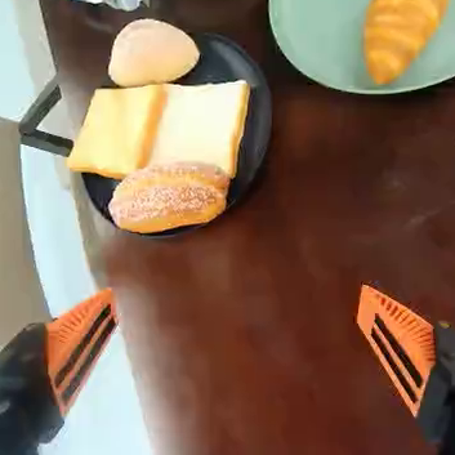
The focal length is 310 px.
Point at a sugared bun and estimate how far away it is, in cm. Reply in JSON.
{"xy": [170, 201], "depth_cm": 28.7}
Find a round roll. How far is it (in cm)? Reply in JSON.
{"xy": [154, 54], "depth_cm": 34.9}
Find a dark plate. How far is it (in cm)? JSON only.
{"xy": [259, 124], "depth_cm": 33.7}
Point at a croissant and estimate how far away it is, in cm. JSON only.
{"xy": [407, 16], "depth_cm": 27.4}
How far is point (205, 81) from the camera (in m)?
0.370
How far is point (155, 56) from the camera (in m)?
0.350
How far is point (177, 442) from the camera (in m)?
0.319
